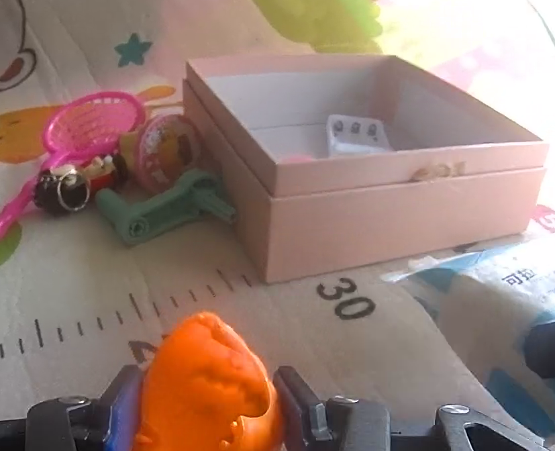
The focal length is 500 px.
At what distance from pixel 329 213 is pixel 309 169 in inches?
1.11

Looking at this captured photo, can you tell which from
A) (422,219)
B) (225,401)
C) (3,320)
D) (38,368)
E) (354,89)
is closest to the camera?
(225,401)

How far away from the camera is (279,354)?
222 millimetres

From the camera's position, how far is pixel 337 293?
25.9 cm

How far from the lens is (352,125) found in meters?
0.421

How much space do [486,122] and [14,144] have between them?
1.256ft

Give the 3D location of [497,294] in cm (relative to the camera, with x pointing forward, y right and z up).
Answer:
(16.7, 8.0, -2.3)

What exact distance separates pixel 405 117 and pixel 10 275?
341 millimetres

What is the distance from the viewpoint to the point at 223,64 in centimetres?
38.6

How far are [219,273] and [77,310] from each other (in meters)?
0.078

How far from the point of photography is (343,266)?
0.882 ft

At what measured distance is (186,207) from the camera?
296 mm

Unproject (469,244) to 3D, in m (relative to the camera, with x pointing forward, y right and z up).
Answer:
(0.306, 0.124, -0.011)

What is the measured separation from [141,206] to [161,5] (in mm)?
369

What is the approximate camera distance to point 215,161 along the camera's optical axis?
12.30 inches

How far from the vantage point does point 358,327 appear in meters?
0.240

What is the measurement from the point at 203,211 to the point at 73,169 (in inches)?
3.41

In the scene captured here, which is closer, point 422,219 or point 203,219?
point 422,219

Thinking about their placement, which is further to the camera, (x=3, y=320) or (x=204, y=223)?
(x=204, y=223)

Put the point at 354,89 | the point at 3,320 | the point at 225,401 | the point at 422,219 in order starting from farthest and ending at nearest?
the point at 354,89 → the point at 422,219 → the point at 3,320 → the point at 225,401

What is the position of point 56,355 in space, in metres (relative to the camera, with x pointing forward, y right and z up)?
(0.207, -0.100, -0.059)

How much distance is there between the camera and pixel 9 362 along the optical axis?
0.199m

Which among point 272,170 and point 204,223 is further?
point 204,223
